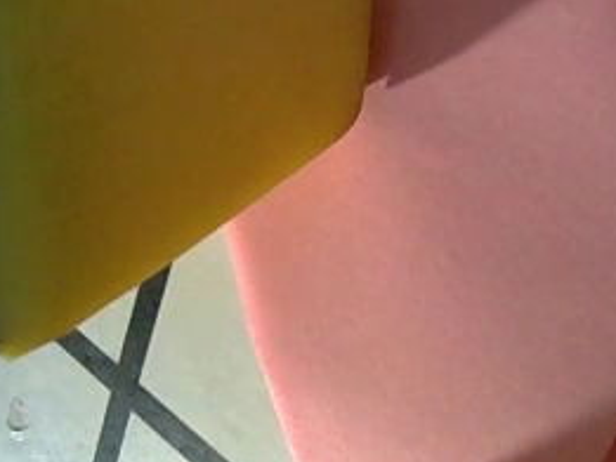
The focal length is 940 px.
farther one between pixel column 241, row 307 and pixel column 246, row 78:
Pixel column 241, row 307
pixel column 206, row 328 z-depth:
104mm
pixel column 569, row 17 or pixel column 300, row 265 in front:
Pixel column 569, row 17
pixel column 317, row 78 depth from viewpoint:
77mm
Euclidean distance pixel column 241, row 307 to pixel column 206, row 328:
6mm
